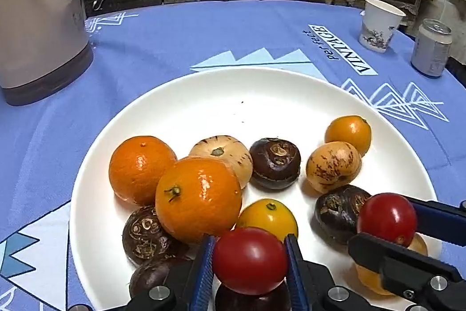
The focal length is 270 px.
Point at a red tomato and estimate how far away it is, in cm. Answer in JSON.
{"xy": [249, 260], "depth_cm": 10.0}
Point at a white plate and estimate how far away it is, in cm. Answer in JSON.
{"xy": [249, 105], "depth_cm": 25.4}
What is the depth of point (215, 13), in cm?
44.1
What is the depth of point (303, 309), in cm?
7.5
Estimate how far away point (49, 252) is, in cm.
15.7
